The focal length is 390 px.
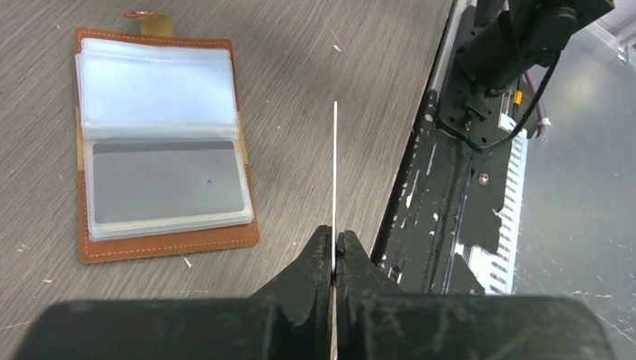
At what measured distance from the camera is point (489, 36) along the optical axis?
1.240 feet

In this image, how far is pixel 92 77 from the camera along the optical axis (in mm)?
257

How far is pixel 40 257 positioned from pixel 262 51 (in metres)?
0.215

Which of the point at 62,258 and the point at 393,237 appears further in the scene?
the point at 393,237

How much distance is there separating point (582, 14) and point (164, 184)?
347 mm

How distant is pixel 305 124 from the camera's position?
321 mm

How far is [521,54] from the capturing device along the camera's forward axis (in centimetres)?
35.3

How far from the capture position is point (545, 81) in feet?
1.215

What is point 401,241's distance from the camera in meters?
0.313

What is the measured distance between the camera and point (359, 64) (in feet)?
1.221

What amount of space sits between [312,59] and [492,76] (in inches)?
7.32

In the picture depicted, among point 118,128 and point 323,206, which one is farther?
point 323,206

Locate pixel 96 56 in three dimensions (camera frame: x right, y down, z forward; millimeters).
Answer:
(-143, -80, 262)

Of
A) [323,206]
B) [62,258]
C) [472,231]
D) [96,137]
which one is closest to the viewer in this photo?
[62,258]

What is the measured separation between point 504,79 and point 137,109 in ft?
1.105

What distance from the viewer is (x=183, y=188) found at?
25.2cm

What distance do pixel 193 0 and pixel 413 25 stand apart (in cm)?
22.8

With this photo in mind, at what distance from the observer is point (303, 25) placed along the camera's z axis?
1.192 ft

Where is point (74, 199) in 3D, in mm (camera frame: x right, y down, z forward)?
(-144, 11, 239)

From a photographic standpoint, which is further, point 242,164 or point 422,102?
point 422,102

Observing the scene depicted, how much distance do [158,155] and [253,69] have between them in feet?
0.368

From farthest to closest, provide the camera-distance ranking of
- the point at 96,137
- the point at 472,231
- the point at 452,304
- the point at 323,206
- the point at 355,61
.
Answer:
the point at 355,61
the point at 472,231
the point at 323,206
the point at 96,137
the point at 452,304

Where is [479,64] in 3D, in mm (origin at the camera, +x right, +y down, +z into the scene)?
(165, -118, 394)
